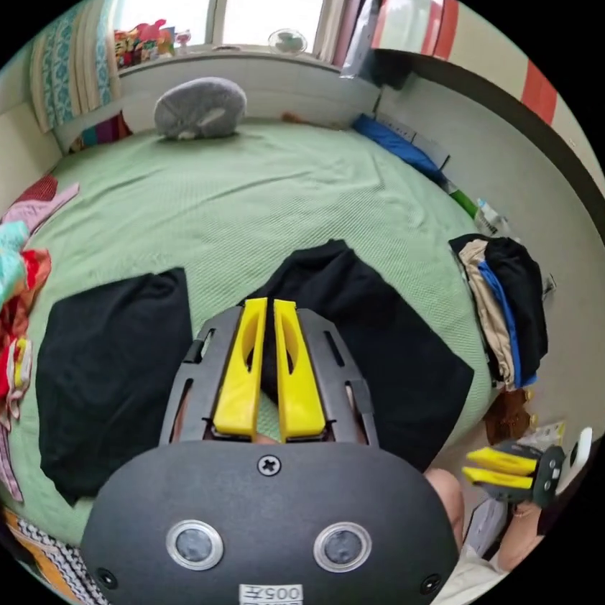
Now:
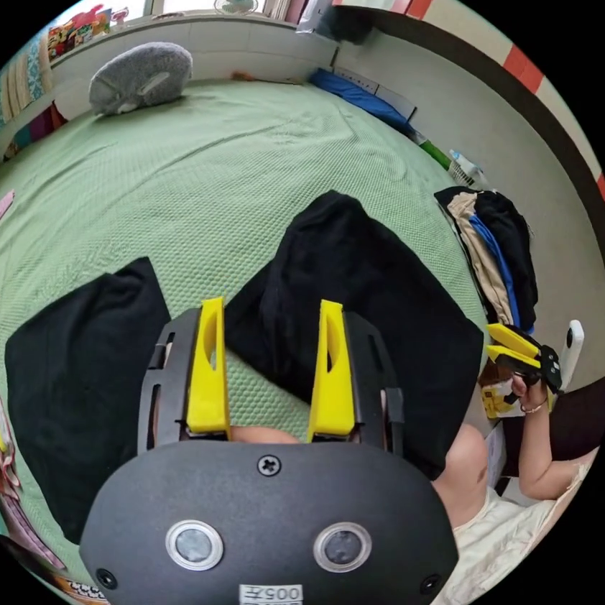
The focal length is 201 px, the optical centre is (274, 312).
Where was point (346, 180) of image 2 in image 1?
[356, 225]
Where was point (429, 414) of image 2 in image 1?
[397, 444]
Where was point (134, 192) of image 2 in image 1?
[182, 215]
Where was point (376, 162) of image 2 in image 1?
[393, 209]
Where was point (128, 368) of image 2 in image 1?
[151, 341]
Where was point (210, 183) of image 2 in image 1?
[242, 219]
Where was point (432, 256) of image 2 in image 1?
[430, 299]
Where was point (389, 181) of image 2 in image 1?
[402, 228]
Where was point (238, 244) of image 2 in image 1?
[252, 270]
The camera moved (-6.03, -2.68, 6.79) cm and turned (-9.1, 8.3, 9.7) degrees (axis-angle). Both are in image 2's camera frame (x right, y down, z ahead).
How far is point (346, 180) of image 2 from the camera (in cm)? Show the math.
Match in image 1: (356, 225)
Lens distortion: too large to triangulate
Depth ≈ 40.1 cm
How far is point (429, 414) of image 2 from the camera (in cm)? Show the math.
Match in image 1: (397, 444)
Lens distortion: too large to triangulate
Depth ≈ 25.0 cm
